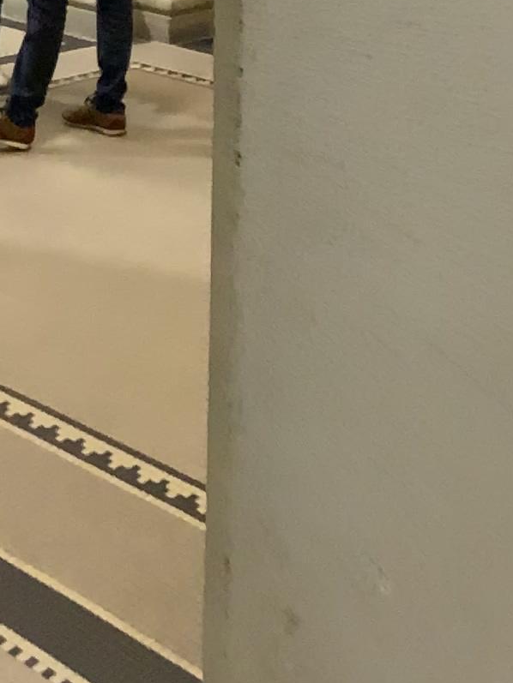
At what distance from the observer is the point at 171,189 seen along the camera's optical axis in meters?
4.26

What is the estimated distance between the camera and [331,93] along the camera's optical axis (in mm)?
629

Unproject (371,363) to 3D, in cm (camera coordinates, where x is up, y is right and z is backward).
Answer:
(-1, 5, -67)

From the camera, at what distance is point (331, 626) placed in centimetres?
74

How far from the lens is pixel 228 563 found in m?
0.77

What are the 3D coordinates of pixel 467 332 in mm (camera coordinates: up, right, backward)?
(5, 95, -624)

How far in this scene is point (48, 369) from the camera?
313cm

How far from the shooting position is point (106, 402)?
2.99 meters

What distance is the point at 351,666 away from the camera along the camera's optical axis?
74cm

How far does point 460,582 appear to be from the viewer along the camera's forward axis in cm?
67

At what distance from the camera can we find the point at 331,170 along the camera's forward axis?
644 millimetres

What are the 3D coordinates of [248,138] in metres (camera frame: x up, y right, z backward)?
(0.11, 0.00, -0.72)
